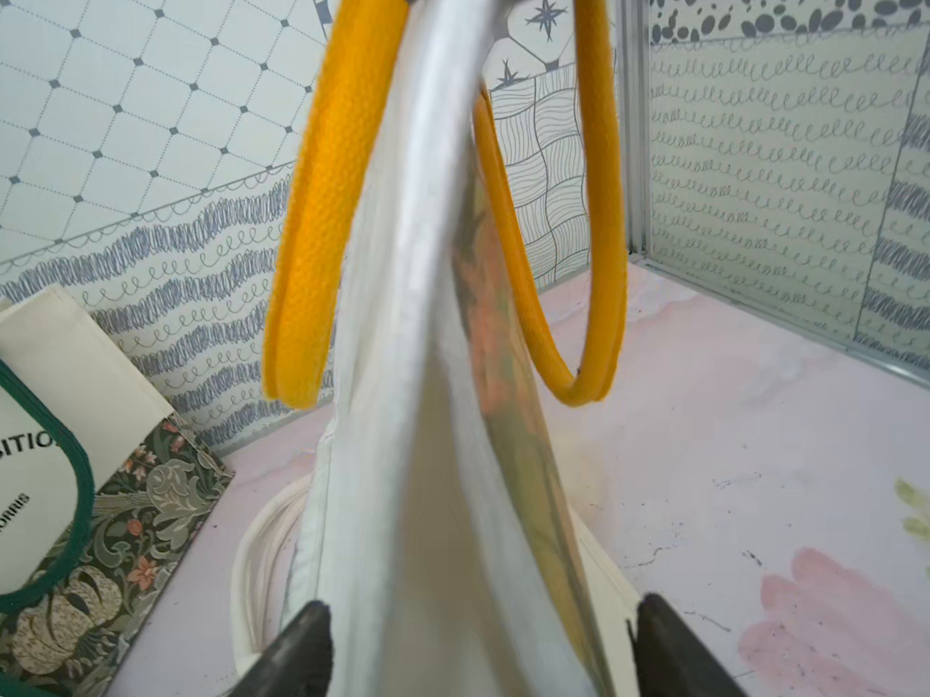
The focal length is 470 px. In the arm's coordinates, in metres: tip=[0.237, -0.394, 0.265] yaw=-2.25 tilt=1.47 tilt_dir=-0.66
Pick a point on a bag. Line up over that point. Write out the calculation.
Bag: at (0, 540)
Going straight down, the gripper lands: below the image
Error right in the image ~ -0.389 m
Error up in the image ~ 0.171 m
Image right, in the arm's axes = (cos(yaw), sin(yaw)) = (cos(-2.25), sin(-2.25)) = (-0.628, -0.778)
Image up, in the arm's axes = (-sin(yaw), cos(yaw)) = (0.778, -0.628)
Move = error right * image right + error up * image up = -0.389 * (-0.628, -0.778) + 0.171 * (0.778, -0.628) = (0.377, 0.195) m
Target = tip + move = (0.237, -0.394) + (0.377, 0.195) = (0.614, -0.199) m
Distance to move = sqrt(0.377**2 + 0.195**2) = 0.424 m
Already lined up (within 0.02 m)? 0.424 >= 0.02, so no
